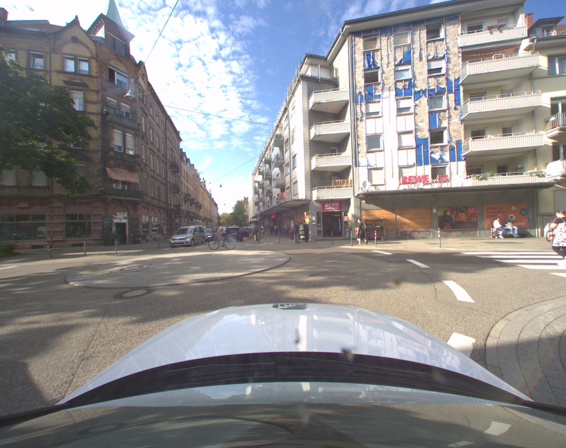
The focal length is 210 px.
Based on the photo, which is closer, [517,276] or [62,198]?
[517,276]

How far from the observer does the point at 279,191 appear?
29.1 metres

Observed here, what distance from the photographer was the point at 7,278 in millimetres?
7224

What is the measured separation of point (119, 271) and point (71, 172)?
44.0 ft

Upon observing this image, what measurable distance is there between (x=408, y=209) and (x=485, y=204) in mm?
5429

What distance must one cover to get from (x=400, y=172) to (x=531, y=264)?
38.0 ft

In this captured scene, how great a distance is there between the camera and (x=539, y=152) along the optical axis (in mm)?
15450

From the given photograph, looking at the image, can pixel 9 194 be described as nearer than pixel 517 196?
No

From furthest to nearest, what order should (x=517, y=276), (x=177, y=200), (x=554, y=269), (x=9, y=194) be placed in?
(x=177, y=200) > (x=9, y=194) > (x=554, y=269) > (x=517, y=276)

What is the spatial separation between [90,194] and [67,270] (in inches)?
600

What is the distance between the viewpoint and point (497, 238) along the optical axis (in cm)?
1519

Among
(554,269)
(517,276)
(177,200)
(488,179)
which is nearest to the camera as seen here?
(517,276)

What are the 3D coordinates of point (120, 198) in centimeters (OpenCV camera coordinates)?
(-1573, -224, 1998)

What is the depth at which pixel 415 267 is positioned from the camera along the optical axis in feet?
22.4

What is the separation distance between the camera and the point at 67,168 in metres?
15.4

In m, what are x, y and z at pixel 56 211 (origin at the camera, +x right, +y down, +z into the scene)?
(-20.24, -0.98, 18.62)

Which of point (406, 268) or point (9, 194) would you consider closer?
point (406, 268)

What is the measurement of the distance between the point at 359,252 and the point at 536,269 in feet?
18.3

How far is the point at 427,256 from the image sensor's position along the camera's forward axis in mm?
8806

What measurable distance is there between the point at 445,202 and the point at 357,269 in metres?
14.2

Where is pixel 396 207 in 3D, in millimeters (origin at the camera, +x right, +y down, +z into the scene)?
(8715, -1227, 16936)

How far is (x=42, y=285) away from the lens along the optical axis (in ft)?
19.1

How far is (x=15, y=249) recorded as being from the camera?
14.9m
